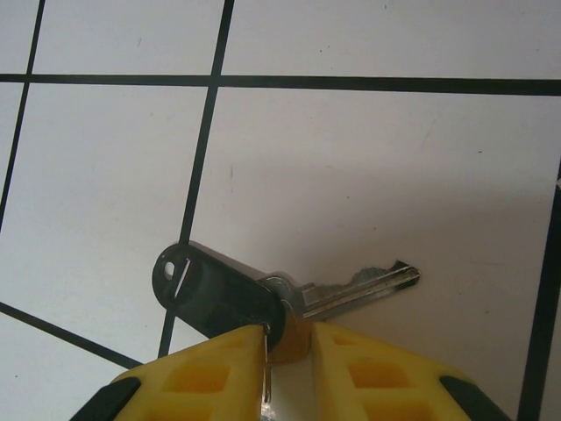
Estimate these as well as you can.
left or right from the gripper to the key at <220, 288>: left
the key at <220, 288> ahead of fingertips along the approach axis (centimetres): 1.7
